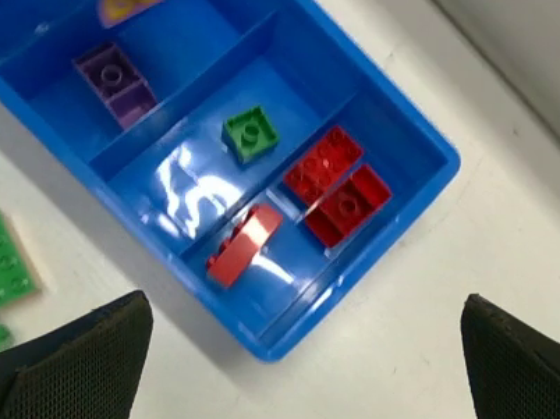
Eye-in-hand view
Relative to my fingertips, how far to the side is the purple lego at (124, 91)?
5.3 inches to the left
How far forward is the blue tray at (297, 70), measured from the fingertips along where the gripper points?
11.8 inches
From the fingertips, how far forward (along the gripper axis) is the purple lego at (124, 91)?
9.2 inches
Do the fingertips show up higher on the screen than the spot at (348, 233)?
No
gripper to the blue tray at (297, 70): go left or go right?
Left
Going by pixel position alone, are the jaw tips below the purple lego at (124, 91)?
Yes
